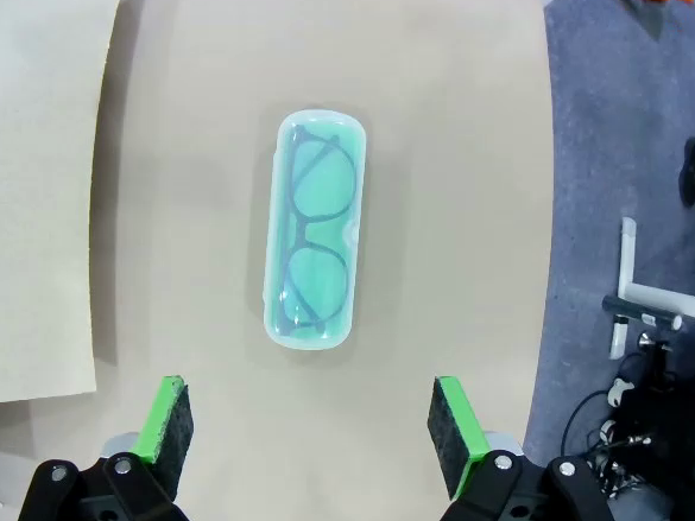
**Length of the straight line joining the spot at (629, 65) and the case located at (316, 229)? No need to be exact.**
Somewhere around 152 cm.

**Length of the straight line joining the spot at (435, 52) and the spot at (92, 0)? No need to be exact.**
Somewhere around 27 cm.

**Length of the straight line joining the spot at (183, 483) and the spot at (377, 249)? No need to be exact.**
Somewhere around 25 cm.

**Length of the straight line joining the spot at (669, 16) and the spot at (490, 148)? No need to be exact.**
Somewhere around 178 cm.

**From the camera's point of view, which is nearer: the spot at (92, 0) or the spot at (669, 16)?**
Should be the spot at (92, 0).

